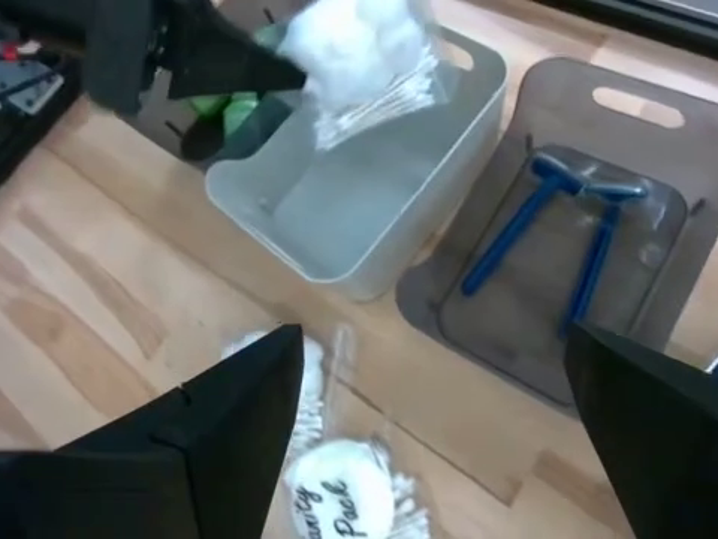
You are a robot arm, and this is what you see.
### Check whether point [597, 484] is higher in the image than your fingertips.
no

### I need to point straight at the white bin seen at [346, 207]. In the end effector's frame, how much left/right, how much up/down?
5.4 cm to the left, 3.9 cm down

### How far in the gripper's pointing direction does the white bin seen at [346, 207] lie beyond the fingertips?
~29.4 cm

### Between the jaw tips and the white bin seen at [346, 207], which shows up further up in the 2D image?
the white bin seen at [346, 207]

